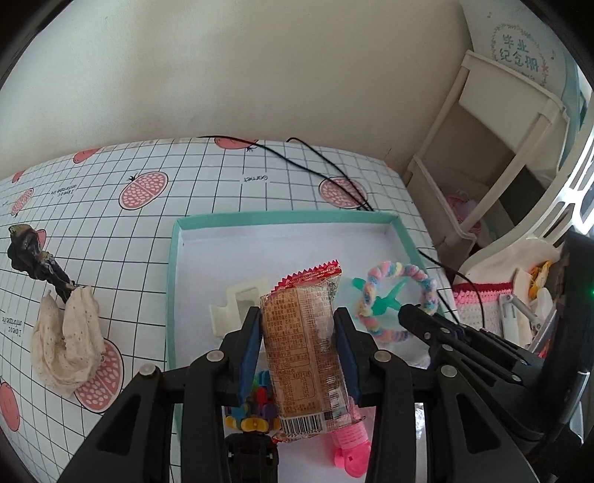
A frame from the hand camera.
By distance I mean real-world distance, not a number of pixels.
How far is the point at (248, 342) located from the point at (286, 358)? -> The distance is about 24 millimeters.
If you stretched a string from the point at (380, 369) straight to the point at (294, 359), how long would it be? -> Approximately 44 millimeters.
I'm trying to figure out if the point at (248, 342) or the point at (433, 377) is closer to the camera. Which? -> The point at (433, 377) sits closer.
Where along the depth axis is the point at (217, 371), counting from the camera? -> I'd say 67 millimeters.
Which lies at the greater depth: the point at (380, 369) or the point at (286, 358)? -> The farther one is the point at (286, 358).
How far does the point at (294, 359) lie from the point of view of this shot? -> It's roughly 98 millimeters from the lens.
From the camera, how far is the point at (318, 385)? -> It's roughly 91 millimeters from the lens.
